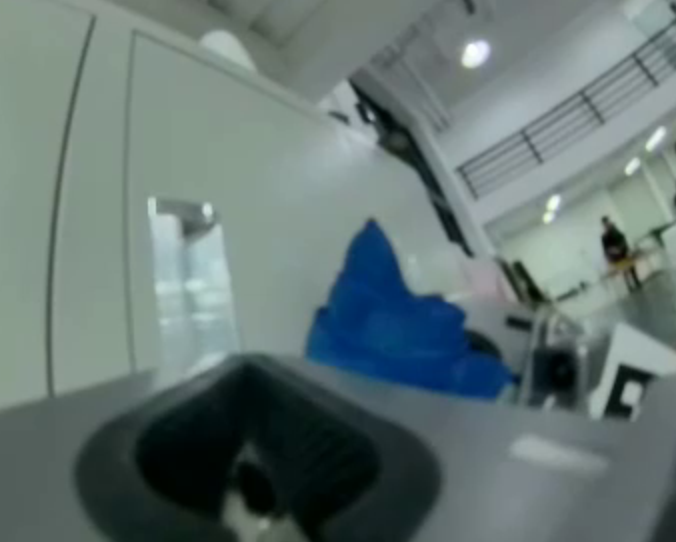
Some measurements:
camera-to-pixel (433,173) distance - 513.4 cm
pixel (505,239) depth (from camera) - 574.0 cm
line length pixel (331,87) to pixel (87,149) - 147.4 cm
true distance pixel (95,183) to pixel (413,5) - 140.9 cm
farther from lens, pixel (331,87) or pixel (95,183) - Pixel (331,87)
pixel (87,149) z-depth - 10.1 cm
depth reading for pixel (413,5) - 96.9 cm
